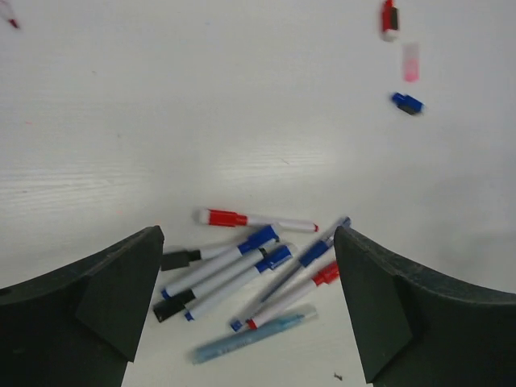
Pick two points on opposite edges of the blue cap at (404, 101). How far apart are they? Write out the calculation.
Actual size ≈ 3.8 cm
Edge pixels: (392, 95), (422, 112)
Size in the image = √((422 - 392)² + (112 - 95)²) = 34 px
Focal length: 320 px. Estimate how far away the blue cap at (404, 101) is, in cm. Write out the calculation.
Distance = focal length × actual size / size in the image = 320 × 3.8 / 34 = 35.8 cm
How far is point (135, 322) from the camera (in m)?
0.117
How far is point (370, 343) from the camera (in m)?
0.104
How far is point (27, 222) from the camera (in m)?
0.224
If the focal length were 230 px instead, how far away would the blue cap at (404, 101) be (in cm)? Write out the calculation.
Distance = focal length × actual size / size in the image = 230 × 3.8 / 34 = 25.7 cm
